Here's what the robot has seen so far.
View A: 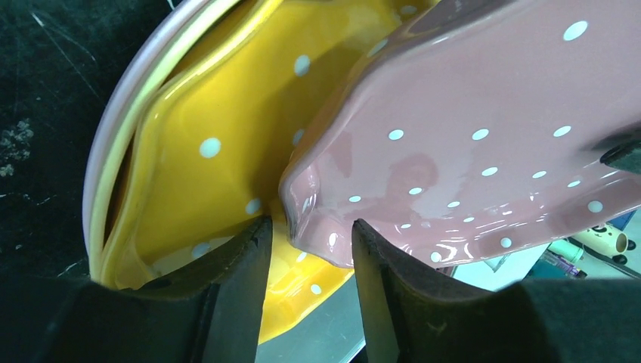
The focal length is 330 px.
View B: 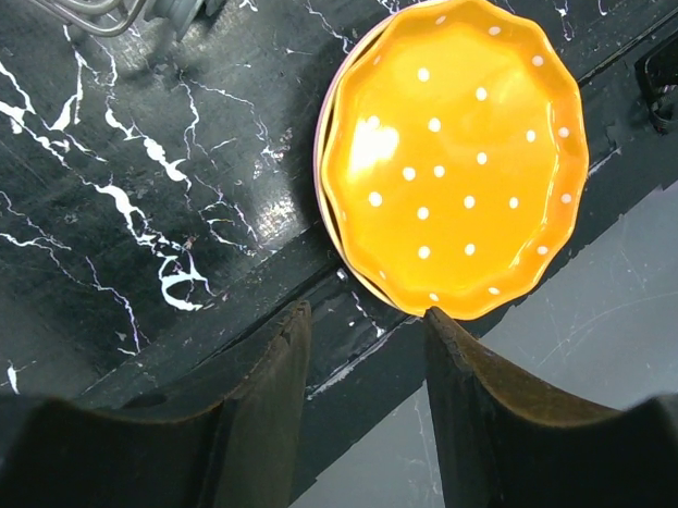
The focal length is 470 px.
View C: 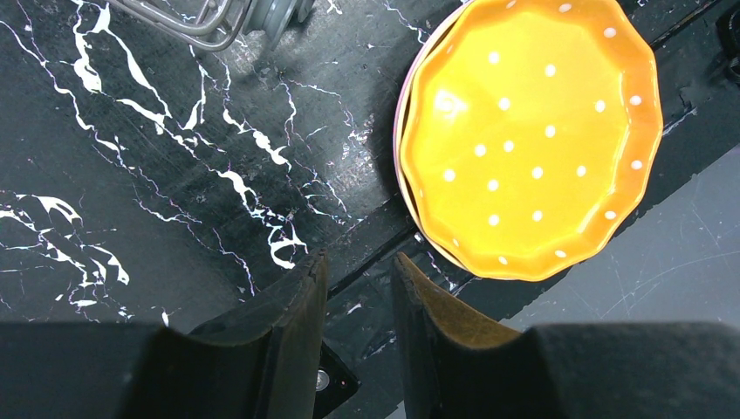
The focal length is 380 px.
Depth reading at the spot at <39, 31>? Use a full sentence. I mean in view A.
From where the picture was taken, the spot at <39, 31> is about 8.9 cm away.

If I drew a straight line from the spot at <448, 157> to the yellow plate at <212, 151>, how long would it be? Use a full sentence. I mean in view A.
A straight line from the spot at <448, 157> to the yellow plate at <212, 151> would be 9.8 cm long.

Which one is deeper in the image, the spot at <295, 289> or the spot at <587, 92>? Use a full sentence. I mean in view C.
Comparing the spot at <295, 289> and the spot at <587, 92>, the more distant object is the spot at <587, 92>.

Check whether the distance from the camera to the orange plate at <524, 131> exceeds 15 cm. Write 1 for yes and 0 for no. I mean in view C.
1

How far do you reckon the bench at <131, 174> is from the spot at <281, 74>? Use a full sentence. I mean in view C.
The bench at <131, 174> and the spot at <281, 74> are 12.1 cm apart.

